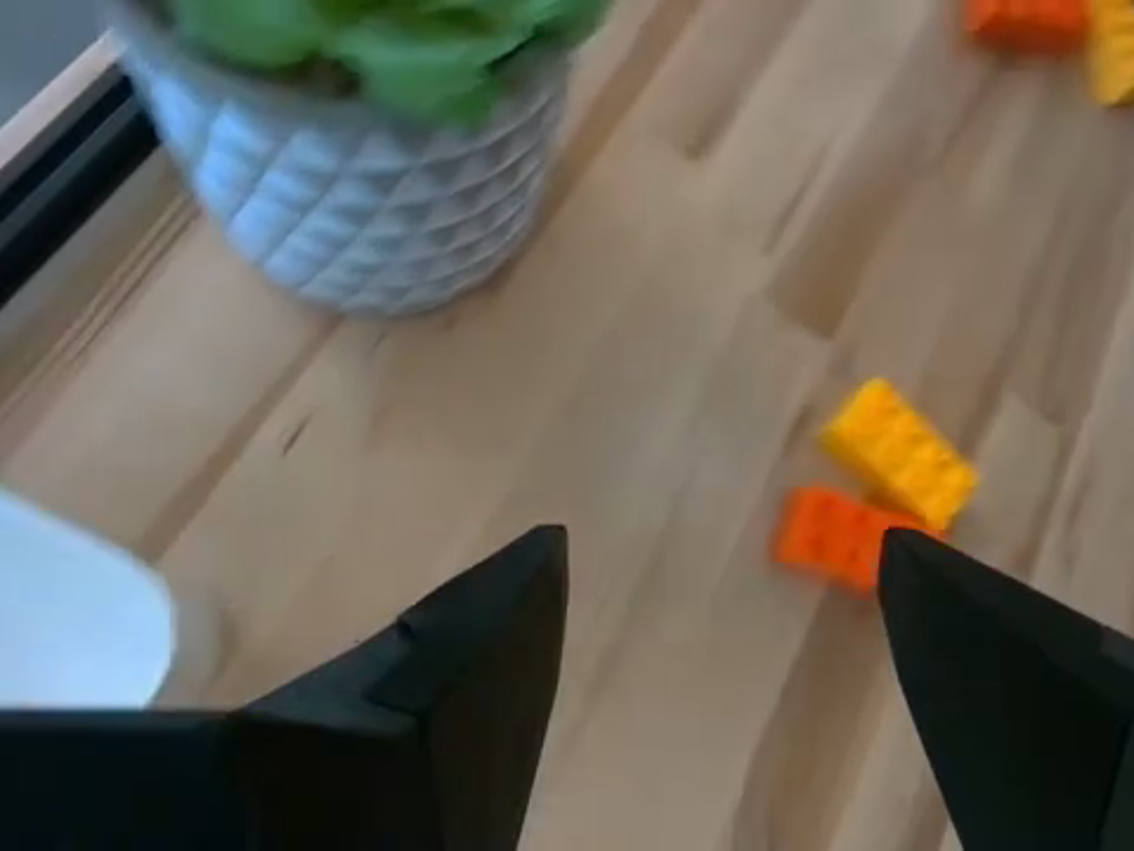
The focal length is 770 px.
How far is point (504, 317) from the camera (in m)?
0.313
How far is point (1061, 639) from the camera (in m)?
0.072
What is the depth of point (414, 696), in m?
0.061
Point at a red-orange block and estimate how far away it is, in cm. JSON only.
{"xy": [832, 528], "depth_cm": 30.5}
